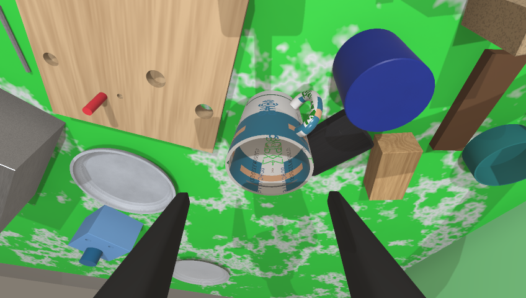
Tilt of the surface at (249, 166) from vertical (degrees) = 5
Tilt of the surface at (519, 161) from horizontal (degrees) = 86
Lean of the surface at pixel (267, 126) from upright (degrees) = 5
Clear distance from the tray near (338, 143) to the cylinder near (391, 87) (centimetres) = 1.9
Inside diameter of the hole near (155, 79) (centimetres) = 1.8
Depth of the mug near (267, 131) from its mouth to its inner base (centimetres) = 8.0
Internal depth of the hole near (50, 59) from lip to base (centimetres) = 0.6
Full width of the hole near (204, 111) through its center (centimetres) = 1.9
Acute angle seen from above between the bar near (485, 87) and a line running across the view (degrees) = 89
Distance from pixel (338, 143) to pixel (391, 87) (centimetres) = 12.7
